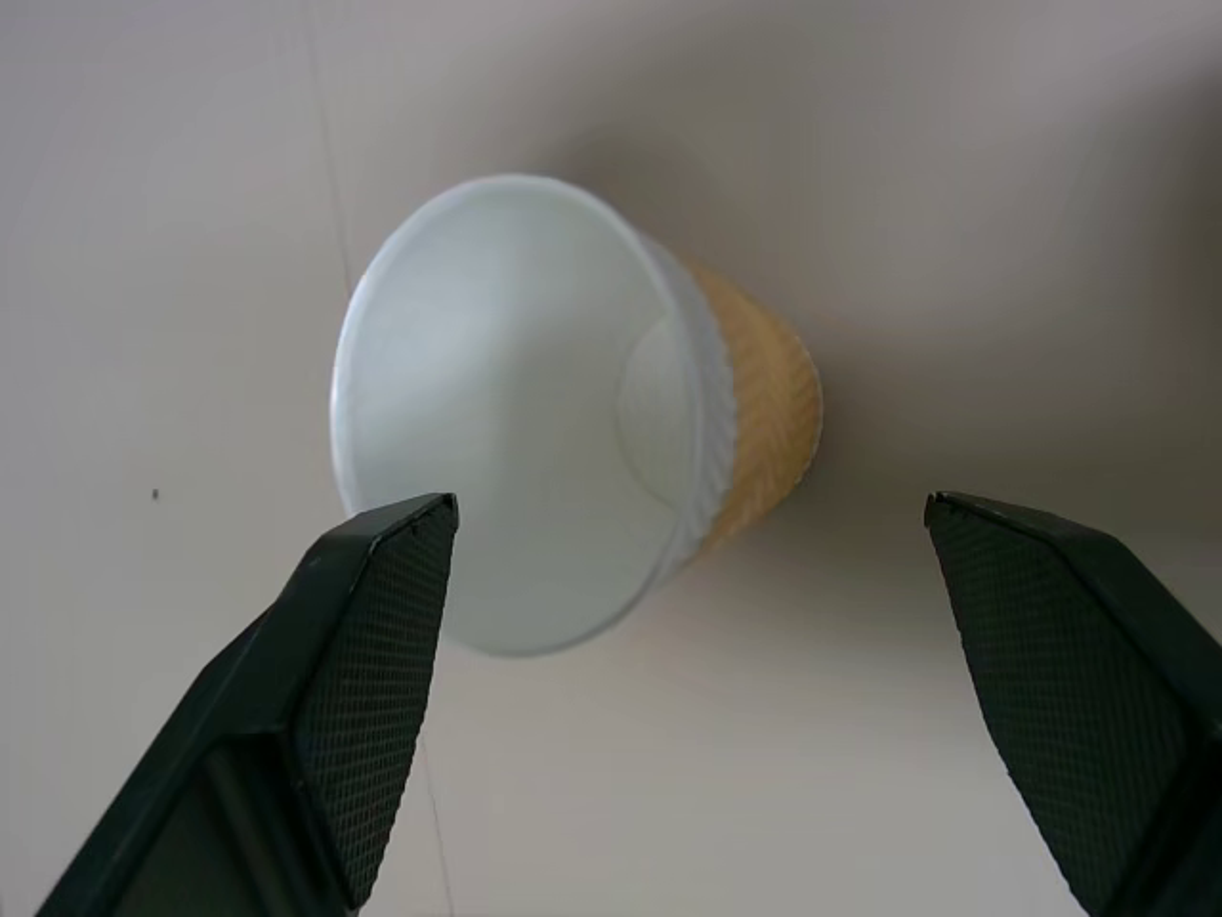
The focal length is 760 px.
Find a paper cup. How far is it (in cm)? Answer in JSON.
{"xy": [613, 409], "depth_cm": 18.5}
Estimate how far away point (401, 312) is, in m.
0.14
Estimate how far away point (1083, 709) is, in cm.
7.0
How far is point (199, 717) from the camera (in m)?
0.06
